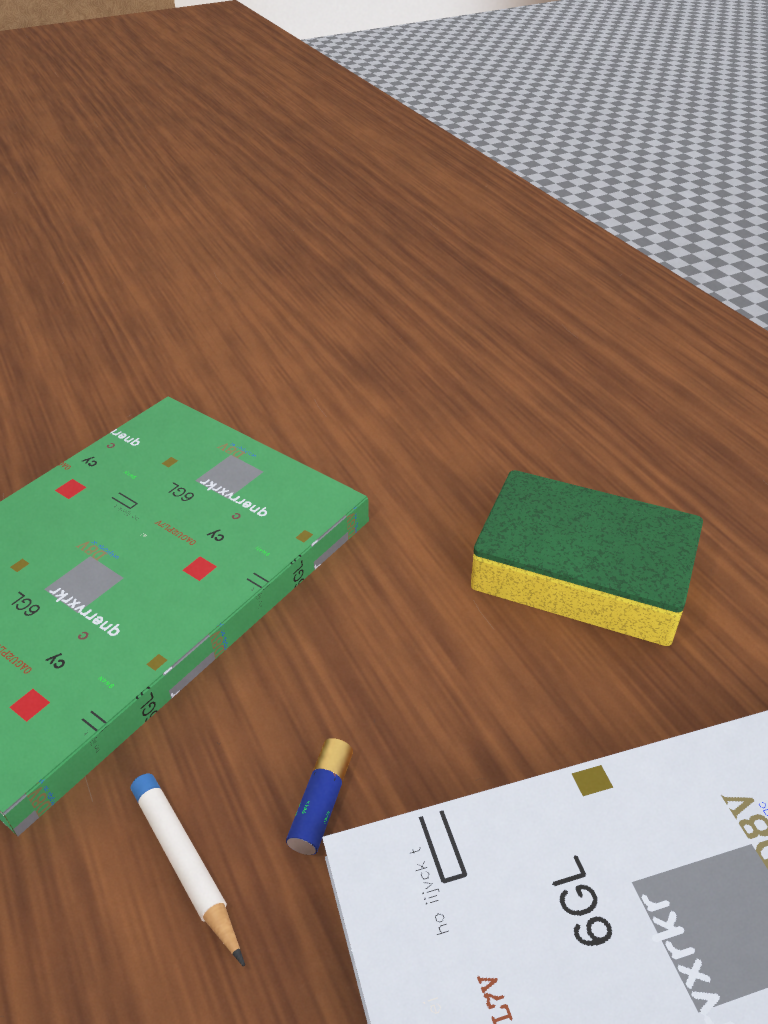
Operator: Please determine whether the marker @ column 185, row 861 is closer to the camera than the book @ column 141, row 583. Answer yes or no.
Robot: Yes.
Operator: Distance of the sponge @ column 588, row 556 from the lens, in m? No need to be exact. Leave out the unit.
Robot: 0.46
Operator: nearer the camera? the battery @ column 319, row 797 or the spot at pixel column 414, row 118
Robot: battery @ column 319, row 797
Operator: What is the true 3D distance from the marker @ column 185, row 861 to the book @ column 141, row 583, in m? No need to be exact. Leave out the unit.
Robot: 0.16
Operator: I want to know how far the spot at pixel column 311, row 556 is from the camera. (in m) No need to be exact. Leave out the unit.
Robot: 0.49
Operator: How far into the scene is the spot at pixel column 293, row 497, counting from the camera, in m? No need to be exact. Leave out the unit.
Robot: 0.51
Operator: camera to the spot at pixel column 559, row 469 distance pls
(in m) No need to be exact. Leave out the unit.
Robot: 0.56
